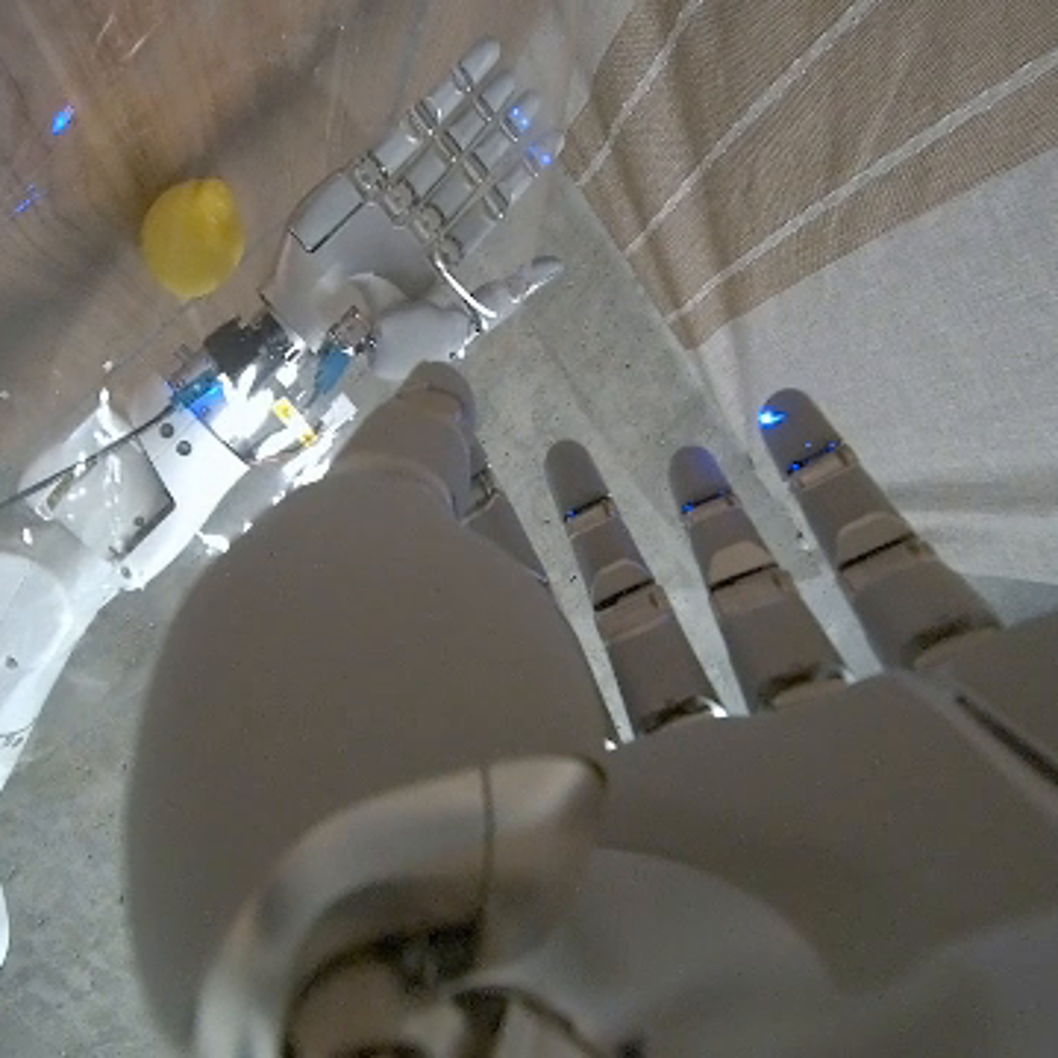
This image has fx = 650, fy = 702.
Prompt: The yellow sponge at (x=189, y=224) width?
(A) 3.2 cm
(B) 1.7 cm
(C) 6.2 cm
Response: C

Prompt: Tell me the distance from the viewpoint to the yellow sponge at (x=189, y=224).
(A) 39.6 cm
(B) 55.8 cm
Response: A

